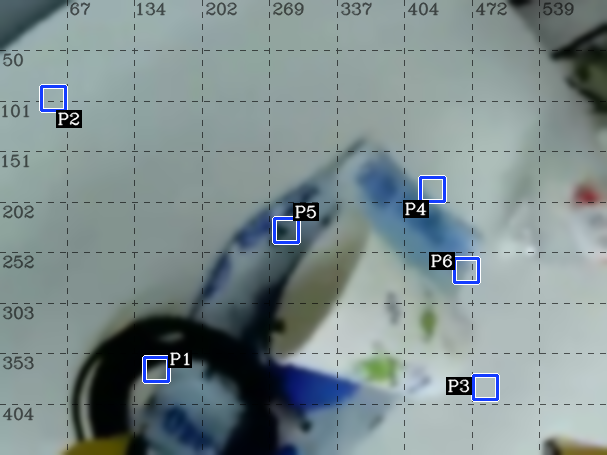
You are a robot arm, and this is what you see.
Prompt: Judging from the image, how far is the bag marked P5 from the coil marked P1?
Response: Roughly 10.4 cm.

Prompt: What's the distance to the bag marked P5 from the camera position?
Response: Roughly 20.9 cm.

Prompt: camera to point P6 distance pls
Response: Roughly 22.5 cm.

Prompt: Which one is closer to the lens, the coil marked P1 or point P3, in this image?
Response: The coil marked P1.

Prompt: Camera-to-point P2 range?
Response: Roughly 18.8 cm.

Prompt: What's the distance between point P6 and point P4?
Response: Roughly 6.1 cm.

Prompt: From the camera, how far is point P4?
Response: Roughly 24.9 cm.

